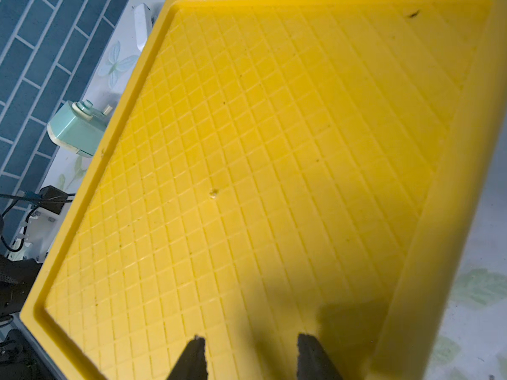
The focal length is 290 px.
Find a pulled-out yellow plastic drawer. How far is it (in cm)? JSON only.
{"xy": [272, 208], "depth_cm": 11.8}
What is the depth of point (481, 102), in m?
0.093
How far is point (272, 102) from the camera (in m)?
0.132
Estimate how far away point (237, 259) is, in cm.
11.8
